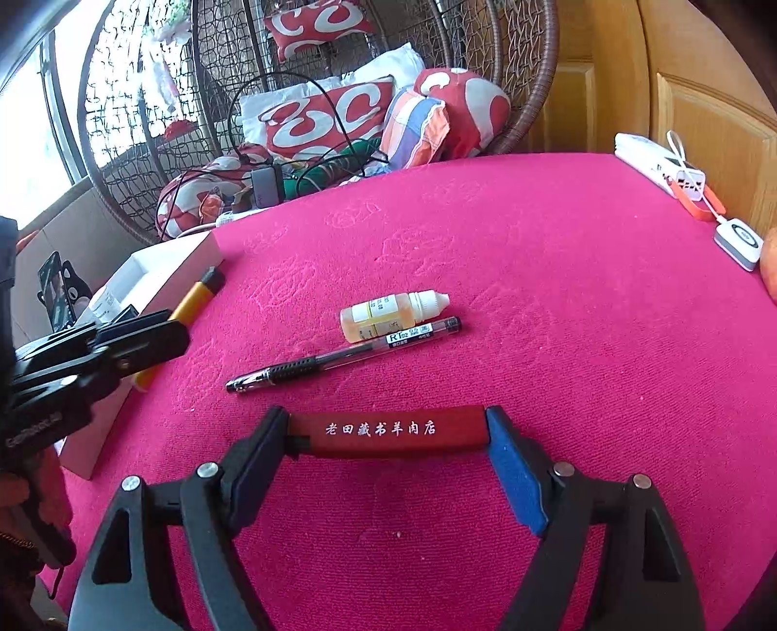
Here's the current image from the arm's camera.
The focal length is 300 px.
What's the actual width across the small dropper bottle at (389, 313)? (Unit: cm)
2.0
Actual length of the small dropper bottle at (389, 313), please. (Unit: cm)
6.2
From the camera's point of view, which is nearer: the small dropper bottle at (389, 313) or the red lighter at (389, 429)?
red lighter
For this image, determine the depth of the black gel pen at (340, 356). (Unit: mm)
162
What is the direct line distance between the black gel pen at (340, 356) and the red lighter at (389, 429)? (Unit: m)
0.065
